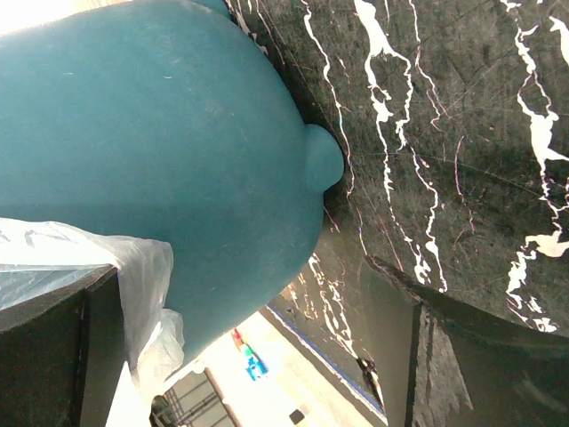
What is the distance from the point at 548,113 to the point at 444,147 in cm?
4.0

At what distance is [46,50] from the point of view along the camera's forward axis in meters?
0.154

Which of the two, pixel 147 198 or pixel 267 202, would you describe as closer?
pixel 147 198

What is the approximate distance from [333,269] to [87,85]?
0.692ft

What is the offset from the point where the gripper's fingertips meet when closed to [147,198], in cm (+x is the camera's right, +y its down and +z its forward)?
(-4.3, -2.5, 0.7)

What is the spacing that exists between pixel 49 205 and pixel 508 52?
6.31 inches

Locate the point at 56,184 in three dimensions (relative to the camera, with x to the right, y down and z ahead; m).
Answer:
(-0.086, -0.011, 0.141)

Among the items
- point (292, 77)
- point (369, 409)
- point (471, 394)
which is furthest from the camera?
point (369, 409)

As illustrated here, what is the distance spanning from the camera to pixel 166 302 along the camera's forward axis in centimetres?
16.9

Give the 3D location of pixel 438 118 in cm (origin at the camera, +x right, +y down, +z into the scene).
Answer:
(5.7, -3.5, 14.6)

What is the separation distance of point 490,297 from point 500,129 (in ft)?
0.265

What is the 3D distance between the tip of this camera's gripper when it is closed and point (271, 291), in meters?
0.079

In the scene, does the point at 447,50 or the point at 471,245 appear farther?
the point at 471,245

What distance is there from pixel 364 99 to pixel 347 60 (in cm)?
1.8

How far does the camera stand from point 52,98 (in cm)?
14.5

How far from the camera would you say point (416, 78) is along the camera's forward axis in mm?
145

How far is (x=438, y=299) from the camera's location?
97mm

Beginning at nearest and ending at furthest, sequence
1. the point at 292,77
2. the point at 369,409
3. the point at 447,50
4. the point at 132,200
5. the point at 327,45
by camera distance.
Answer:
the point at 447,50 < the point at 132,200 < the point at 327,45 < the point at 292,77 < the point at 369,409

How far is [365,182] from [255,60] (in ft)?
0.278

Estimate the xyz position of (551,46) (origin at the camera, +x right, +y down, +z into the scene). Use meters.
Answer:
(0.071, -0.044, 0.104)

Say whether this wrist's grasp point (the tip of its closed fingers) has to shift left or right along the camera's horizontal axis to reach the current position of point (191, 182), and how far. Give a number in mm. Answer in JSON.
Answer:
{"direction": "left", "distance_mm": 27}

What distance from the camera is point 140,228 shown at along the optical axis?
0.155m

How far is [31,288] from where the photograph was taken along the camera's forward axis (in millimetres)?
127

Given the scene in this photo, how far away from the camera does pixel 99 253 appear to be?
0.129m

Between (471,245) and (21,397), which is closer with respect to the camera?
(21,397)

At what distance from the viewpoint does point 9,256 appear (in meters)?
0.127

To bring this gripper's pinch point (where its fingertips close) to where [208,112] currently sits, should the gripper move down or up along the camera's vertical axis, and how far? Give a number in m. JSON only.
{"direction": "up", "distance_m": 0.064}
